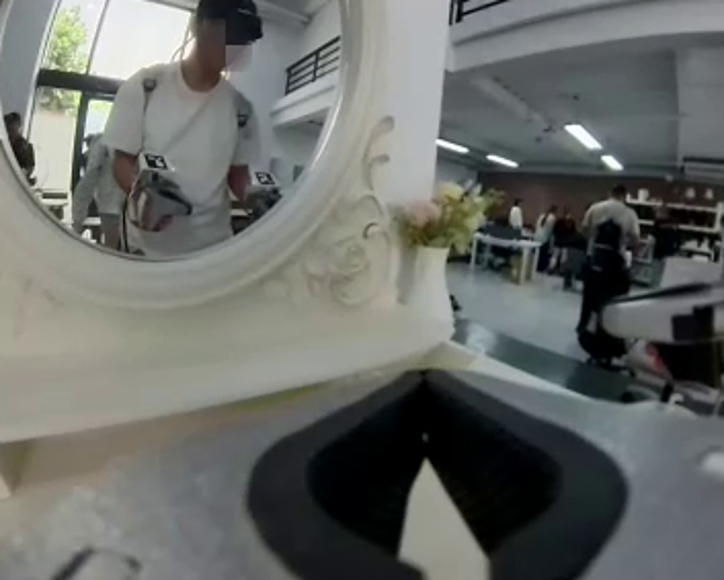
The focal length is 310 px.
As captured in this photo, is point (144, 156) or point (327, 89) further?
point (327, 89)

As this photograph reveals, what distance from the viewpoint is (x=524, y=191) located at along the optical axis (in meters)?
4.772

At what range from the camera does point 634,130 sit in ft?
9.542

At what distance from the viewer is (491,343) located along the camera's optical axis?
2.577 m

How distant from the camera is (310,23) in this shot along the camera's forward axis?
341 millimetres

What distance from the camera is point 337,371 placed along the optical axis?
0.361m

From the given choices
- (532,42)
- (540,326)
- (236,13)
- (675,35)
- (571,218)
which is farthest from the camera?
(571,218)

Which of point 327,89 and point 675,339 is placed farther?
point 327,89

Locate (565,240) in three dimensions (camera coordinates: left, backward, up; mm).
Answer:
(-3475, -4597, 728)

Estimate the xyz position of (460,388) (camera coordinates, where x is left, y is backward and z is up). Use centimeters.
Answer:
(-3.0, -9.5, -3.2)

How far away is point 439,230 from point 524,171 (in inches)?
204.65

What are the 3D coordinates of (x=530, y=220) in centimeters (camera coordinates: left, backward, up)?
(-297.4, -488.3, 115.7)

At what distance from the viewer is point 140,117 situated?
0.290 metres

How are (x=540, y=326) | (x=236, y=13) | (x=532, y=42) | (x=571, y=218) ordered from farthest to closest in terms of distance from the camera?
1. (x=571, y=218)
2. (x=540, y=326)
3. (x=532, y=42)
4. (x=236, y=13)

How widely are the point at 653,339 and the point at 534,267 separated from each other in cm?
565.6

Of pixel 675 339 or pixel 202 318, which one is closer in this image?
pixel 675 339

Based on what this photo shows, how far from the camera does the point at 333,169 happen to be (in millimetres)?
405

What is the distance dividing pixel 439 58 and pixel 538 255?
5379 mm

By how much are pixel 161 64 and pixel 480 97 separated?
3669 millimetres

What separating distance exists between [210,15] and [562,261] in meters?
5.751

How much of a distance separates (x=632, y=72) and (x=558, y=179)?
3.013 m

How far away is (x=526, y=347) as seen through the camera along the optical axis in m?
2.480

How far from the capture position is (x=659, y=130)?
2.644 metres
